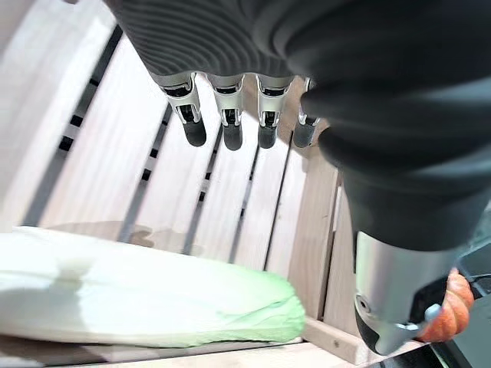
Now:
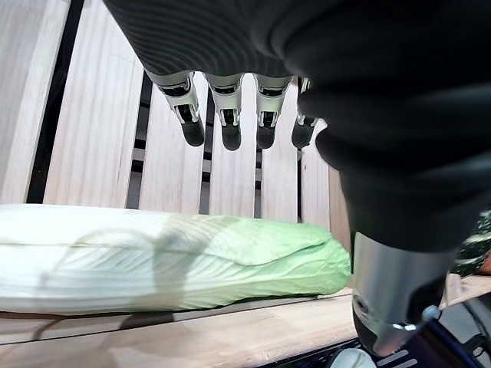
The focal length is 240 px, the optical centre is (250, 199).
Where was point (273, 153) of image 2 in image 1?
[256, 202]
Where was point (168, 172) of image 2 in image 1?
[163, 204]
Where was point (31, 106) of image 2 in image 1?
[51, 120]
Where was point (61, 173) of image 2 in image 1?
[64, 190]
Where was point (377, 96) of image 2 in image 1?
on the gripper
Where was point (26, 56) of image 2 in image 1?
[59, 72]
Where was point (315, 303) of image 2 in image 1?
[272, 352]
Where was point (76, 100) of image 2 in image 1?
[96, 123]
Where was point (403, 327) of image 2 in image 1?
on the gripper
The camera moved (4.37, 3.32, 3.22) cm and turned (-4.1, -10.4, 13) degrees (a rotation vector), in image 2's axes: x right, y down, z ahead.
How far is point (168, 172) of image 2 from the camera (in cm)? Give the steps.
Match in image 1: (163, 204)
Lens distortion: small
Without the rotation = (163, 204) rotated by (4.1, 10.4, -13) degrees = (211, 201)
Shift in x = 211 − 168 = 43 px
Pixels from centre = 211 − 250 = -39 px
Depth = (focal length × move right − pixels from centre × move ahead) / shift = (240 × 4.37 − (-39) × 3.22) / 43 = (1048.8 − (-125.58)) / 43 = 1174.38 / 43 = 27.3 cm
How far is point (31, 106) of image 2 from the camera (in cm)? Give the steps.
Match in image 1: (51, 120)
Lens distortion: small
Without the rotation = (51, 120) rotated by (4.1, 10.4, -13) degrees = (100, 150)
Shift in x = 100 − 31 = 69 px
Pixels from centre = 100 − 250 = -150 px
Depth = (focal length × move right − pixels from centre × move ahead) / shift = (240 × 4.37 − (-150) × 3.22) / 69 = (1048.8 − (-483)) / 69 = 1531.8 / 69 = 22.2 cm
